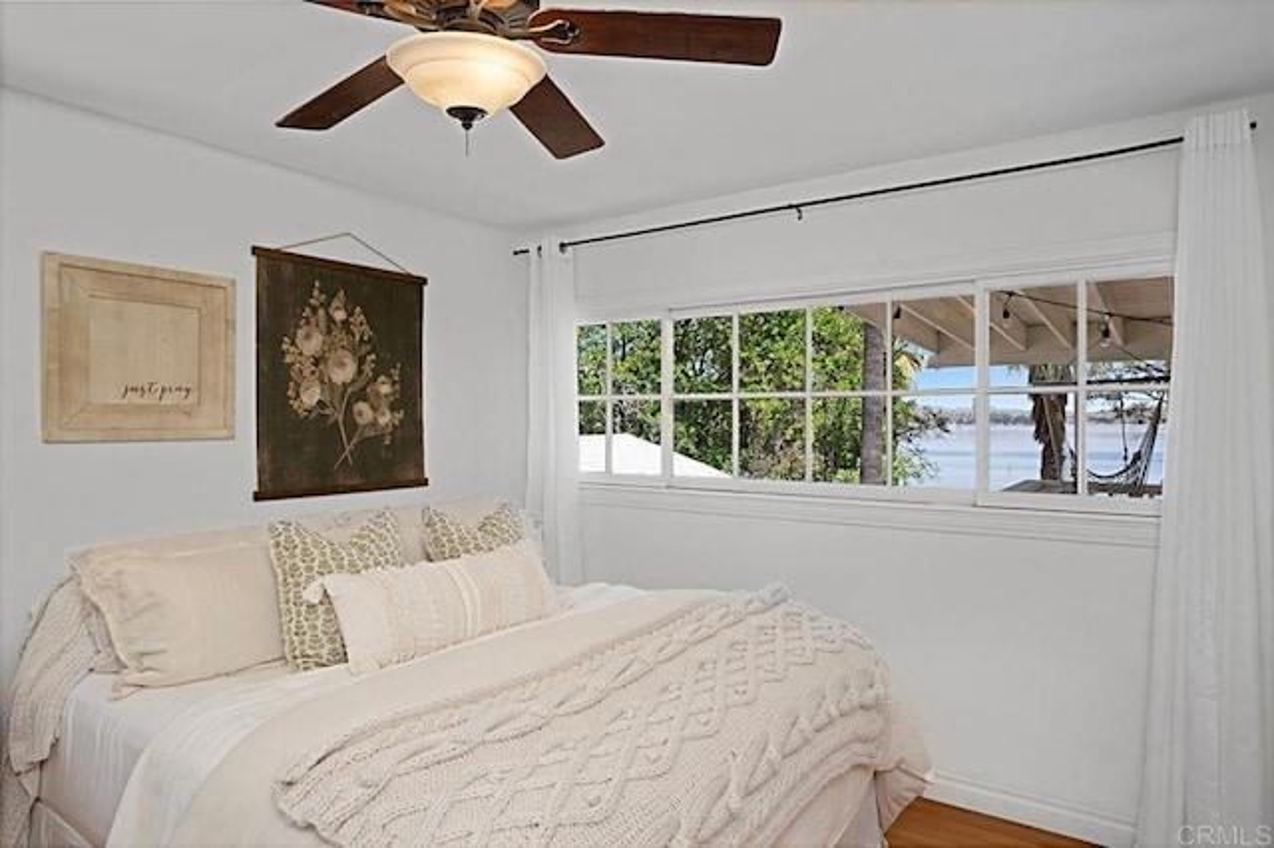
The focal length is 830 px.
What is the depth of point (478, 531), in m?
3.098
